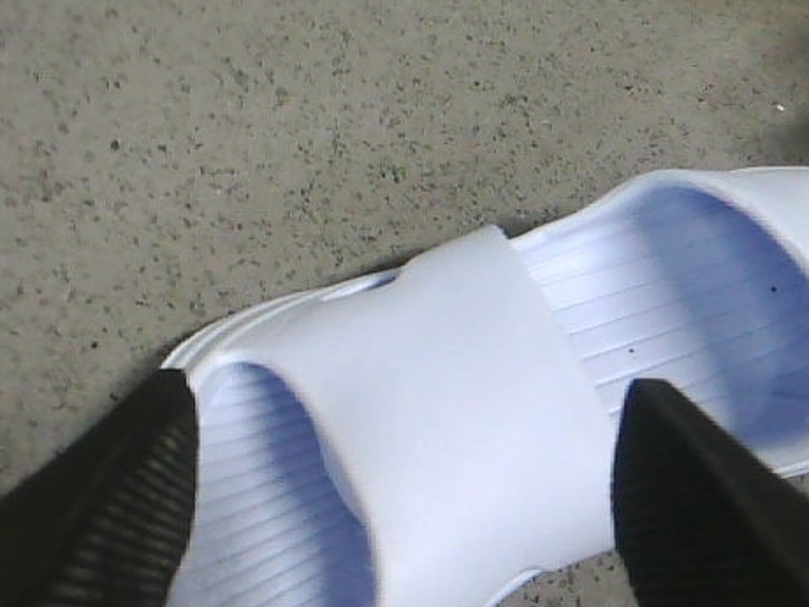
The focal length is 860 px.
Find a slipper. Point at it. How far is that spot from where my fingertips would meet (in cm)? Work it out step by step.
Where the fingertips would meet: at (413, 435), depth ≈ 11.6 cm
Slipper: at (408, 424), depth ≈ 20.9 cm
Forward = object depth − fingertip depth = 20.9 − 11.6 = 9.3 cm
Right of the fingertips ≈ -0.1 cm
Down from the fingertips ≈ 2.4 cm
Straight-line distance = √(forward² + right² + down²) = √(9.3² + (-0.1)² + 2.4²) = 9.6 cm
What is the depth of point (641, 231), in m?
0.286
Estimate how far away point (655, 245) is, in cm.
28.7
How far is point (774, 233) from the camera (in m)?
0.246
